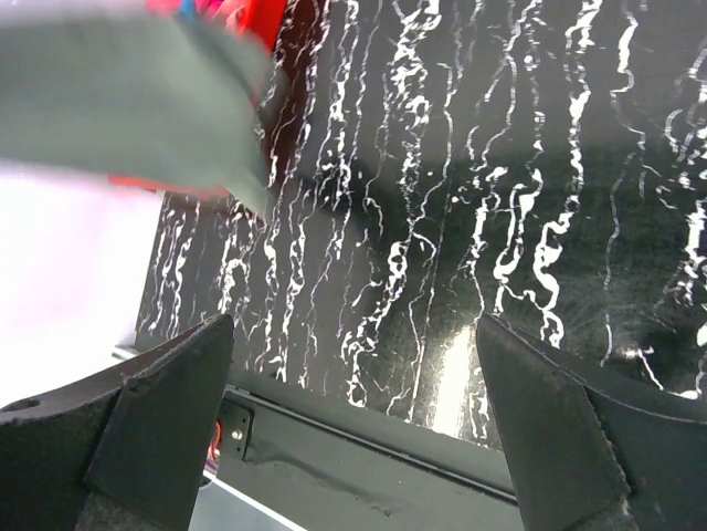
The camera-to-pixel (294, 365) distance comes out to 58.4 centimeters.
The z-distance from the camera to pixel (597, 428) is 7.6 centimeters.
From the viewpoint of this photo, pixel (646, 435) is 6.3 centimeters away.
